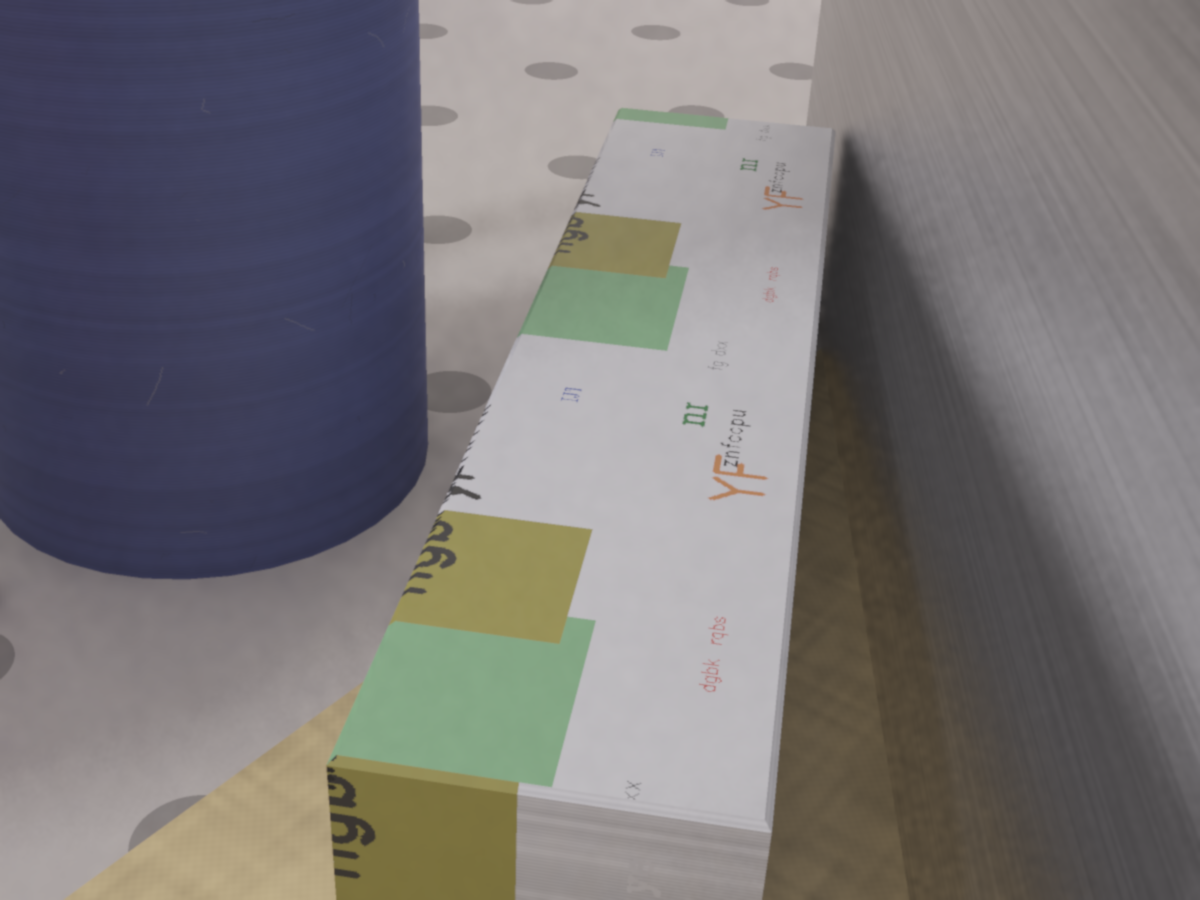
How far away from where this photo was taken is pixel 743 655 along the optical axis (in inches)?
6.39

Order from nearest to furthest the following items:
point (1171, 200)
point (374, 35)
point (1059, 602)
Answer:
point (1171, 200) < point (1059, 602) < point (374, 35)

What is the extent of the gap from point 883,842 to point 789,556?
0.143 feet

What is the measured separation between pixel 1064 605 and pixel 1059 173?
0.04m

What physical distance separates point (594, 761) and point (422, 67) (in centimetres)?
32.7

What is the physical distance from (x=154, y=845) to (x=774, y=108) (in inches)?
11.57

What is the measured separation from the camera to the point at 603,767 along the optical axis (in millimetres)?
147

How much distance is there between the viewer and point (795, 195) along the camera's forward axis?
0.27 m

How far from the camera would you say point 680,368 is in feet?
0.70

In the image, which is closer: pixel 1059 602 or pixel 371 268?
pixel 1059 602

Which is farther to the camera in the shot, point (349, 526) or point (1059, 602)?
point (349, 526)

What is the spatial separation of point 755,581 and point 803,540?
0.254 ft

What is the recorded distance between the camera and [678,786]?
14.6 centimetres

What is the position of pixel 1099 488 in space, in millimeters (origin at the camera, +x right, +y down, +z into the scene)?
(40, 3, 122)

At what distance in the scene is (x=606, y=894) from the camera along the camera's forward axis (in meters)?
0.15

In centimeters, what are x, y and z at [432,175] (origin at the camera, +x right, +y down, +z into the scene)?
(-4.1, -6.7, 37.3)

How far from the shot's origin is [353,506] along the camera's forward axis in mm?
243

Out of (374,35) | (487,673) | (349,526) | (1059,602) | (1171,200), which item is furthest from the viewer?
(349,526)

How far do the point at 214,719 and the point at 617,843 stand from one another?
0.08 metres

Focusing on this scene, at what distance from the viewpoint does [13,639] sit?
0.22 metres

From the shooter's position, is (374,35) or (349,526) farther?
(349,526)

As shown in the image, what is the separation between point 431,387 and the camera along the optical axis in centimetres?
28.7

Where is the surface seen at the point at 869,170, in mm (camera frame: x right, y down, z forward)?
(45, -47, 255)
